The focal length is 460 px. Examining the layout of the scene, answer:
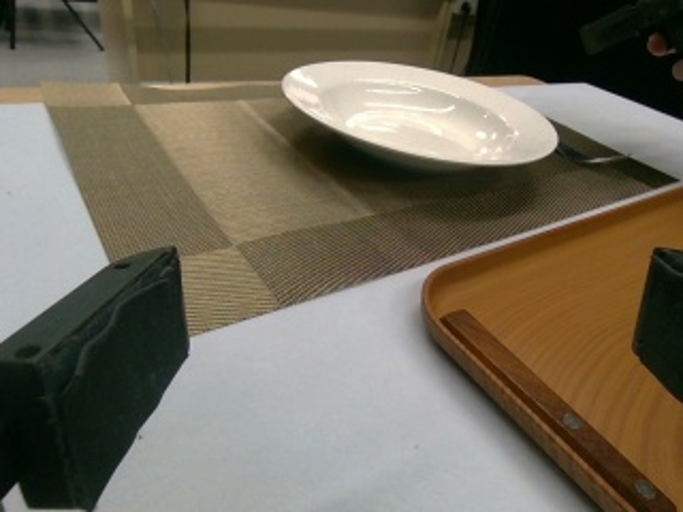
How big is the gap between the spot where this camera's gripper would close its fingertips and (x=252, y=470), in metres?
0.09

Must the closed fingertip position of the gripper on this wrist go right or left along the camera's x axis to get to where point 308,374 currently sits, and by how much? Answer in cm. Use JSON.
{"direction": "left", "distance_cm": 2.7}

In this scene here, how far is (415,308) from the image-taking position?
21.6 cm

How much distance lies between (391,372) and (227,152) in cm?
20.7

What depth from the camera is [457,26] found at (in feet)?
6.31

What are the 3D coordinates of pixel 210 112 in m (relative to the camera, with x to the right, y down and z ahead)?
(-0.106, -0.116, 0.378)

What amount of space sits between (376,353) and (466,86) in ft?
1.06

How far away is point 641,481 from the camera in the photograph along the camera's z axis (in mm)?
140

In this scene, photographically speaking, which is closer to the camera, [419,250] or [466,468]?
[466,468]

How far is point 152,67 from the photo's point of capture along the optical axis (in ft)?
4.55

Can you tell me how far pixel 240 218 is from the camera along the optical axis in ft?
0.85

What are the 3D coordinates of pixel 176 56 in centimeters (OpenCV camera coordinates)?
(-49.5, -59.9, 140.6)

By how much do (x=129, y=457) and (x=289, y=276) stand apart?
10.3cm

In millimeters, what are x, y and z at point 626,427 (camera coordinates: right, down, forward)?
(109, 66, 171)

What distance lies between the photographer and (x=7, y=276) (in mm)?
199

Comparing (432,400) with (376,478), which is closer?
(376,478)

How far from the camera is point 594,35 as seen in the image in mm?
370

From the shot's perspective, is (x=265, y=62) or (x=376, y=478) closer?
(x=376, y=478)

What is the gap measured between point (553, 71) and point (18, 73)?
2.36 metres

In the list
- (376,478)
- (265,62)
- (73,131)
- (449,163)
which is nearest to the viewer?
(376,478)

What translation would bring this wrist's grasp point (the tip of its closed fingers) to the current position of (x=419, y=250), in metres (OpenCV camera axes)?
(0.029, -0.005, 0.145)

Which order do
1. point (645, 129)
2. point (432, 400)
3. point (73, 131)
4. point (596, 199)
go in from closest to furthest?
point (432, 400), point (73, 131), point (596, 199), point (645, 129)

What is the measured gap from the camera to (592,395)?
18.2 cm

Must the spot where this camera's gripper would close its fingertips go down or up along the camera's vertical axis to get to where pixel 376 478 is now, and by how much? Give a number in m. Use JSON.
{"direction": "down", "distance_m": 0.069}

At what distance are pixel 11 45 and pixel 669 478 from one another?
328.2 centimetres

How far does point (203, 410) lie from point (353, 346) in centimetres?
6.3

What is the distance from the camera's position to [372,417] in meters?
0.17
